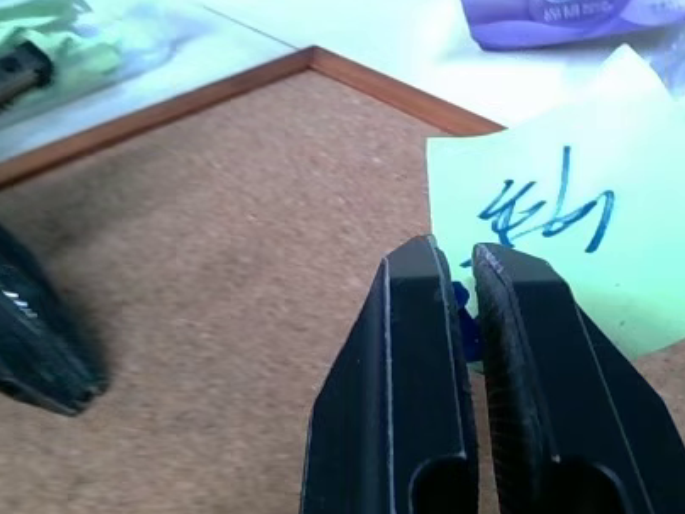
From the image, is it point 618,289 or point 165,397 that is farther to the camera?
point 165,397

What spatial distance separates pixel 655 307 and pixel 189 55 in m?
0.325

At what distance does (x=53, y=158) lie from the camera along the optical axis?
0.895 feet

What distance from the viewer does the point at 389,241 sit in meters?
0.226

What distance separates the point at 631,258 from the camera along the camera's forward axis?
0.104 metres

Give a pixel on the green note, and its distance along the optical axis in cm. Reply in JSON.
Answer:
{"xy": [606, 223], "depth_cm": 11.0}

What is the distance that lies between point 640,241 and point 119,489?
128mm

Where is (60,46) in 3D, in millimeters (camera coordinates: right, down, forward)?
(-139, -104, 334)

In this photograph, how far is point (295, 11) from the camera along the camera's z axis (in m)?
0.415

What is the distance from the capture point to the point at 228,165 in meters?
0.268

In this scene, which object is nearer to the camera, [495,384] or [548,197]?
[495,384]

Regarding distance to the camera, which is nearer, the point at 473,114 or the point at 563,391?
the point at 563,391

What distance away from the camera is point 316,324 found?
0.198m

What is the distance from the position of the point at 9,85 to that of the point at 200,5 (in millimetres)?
264

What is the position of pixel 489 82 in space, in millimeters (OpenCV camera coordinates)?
(74, -88, 330)

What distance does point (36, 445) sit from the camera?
0.564 ft

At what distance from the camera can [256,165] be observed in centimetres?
26.7

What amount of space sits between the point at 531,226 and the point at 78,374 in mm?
123
